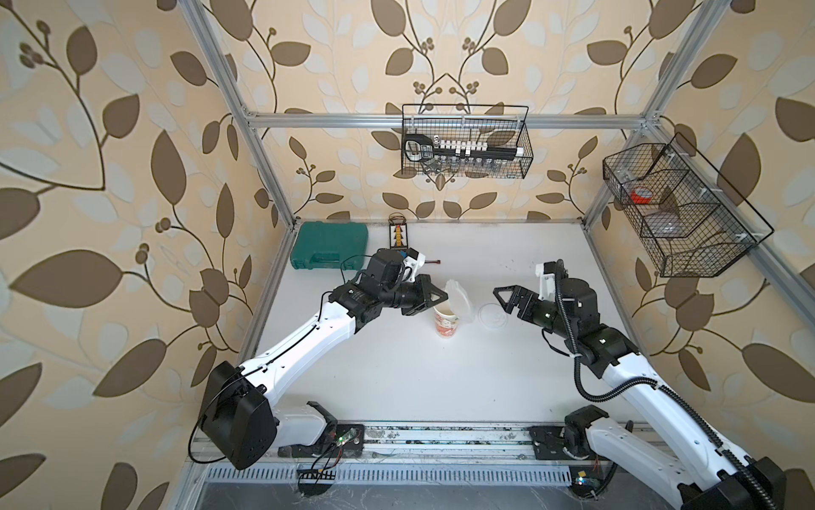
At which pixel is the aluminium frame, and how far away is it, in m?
(796, 281), 0.556 m
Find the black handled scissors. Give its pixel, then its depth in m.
(422, 140), 0.817 m
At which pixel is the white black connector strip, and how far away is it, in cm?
(450, 146), 83.1 cm
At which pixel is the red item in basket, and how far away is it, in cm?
(638, 199), 83.2 cm
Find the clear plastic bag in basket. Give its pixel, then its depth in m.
(661, 222), 0.806 m
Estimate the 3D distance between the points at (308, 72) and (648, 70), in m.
0.923
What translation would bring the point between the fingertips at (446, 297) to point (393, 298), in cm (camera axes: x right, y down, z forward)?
-11.9, -1.2, -10.4
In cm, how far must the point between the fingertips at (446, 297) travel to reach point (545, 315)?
22.2
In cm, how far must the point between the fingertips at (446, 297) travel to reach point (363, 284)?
22.5
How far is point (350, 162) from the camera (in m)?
1.075
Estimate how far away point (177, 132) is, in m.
0.709
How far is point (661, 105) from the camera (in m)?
0.883
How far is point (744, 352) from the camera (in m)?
0.671
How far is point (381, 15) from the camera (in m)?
0.760
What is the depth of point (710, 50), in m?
0.762
